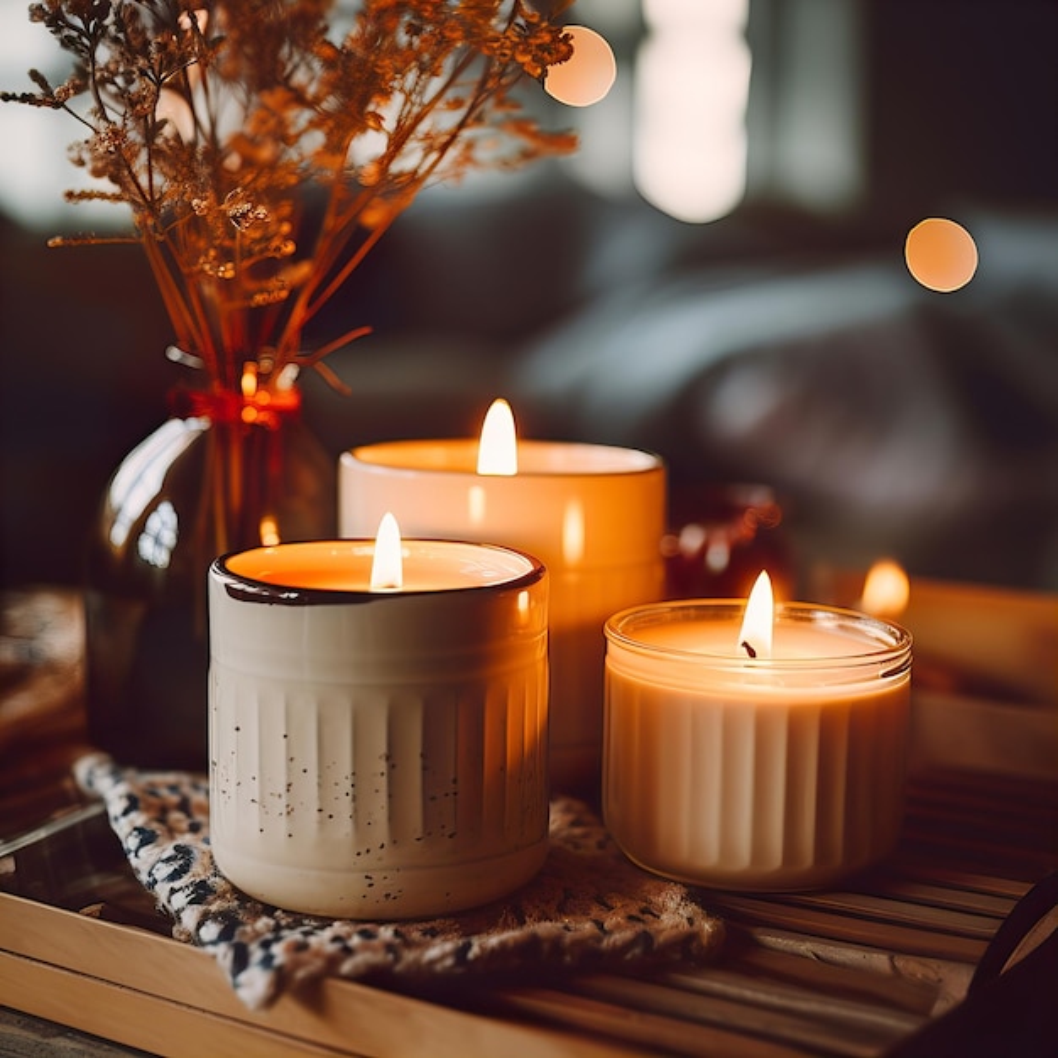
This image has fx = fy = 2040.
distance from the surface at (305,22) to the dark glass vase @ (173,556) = 16.3 cm
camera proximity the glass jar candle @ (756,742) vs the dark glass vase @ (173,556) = the glass jar candle
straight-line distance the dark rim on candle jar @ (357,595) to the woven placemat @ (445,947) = 8.7 cm
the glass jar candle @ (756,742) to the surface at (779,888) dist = 4.2 cm
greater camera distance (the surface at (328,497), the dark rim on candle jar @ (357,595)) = the surface at (328,497)
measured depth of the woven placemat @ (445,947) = 49.0 cm
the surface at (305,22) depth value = 59.8 cm
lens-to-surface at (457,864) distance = 51.3 cm
